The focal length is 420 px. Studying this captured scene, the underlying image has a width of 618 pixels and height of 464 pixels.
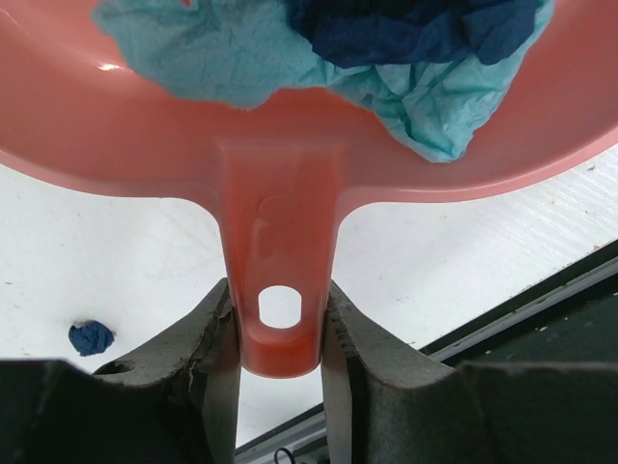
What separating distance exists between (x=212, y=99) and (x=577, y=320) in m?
0.246

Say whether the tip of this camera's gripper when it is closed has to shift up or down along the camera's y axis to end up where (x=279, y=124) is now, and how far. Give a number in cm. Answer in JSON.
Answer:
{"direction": "up", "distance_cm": 4.7}

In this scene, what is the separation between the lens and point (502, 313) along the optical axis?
0.248m

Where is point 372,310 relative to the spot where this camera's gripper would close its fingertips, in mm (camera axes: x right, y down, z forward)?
(46, 27, 110)

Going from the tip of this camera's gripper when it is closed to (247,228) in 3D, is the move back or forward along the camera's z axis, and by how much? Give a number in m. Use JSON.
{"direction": "back", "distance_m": 0.051}

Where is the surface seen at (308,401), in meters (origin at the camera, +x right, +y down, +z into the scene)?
(0.001, 0.152, 0.371)

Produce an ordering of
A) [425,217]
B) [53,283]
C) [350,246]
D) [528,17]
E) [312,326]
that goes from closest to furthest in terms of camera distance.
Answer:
[528,17] → [312,326] → [425,217] → [350,246] → [53,283]

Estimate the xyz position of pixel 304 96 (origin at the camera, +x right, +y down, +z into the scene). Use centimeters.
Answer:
(-0.1, -3.2, 10.1)

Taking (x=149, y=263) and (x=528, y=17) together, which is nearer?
(x=528, y=17)

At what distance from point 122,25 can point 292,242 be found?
0.184ft

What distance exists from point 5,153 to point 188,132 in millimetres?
38

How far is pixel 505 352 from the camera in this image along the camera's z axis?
0.904 ft

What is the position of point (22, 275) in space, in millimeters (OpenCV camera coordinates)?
(-211, 32, 298)

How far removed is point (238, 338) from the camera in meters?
0.115

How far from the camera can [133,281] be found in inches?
11.00

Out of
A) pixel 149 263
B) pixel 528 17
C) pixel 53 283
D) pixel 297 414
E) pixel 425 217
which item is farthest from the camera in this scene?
pixel 297 414

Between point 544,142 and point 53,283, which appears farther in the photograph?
point 53,283

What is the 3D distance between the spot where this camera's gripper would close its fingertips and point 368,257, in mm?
87

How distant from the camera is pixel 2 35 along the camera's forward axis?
0.291 feet

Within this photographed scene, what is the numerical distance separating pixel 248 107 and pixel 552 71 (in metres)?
0.067

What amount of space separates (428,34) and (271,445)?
478 millimetres

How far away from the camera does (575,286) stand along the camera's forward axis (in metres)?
0.228

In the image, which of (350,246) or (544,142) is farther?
(350,246)

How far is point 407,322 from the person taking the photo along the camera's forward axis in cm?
26.2

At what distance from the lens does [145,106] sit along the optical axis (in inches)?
3.98

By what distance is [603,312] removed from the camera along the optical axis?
234 mm
